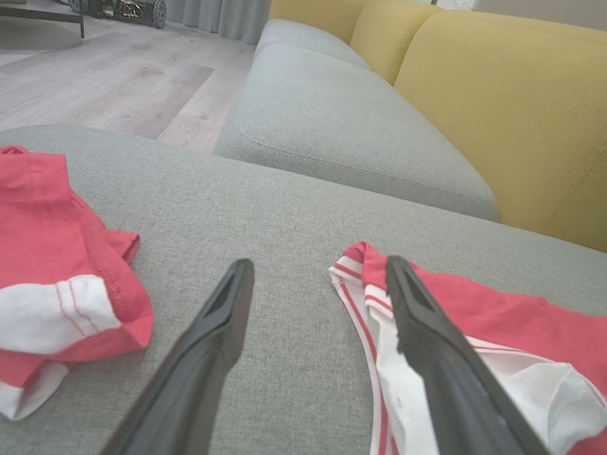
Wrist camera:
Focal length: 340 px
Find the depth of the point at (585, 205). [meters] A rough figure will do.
0.58
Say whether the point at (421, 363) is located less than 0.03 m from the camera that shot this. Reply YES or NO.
NO
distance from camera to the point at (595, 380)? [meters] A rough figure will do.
0.19
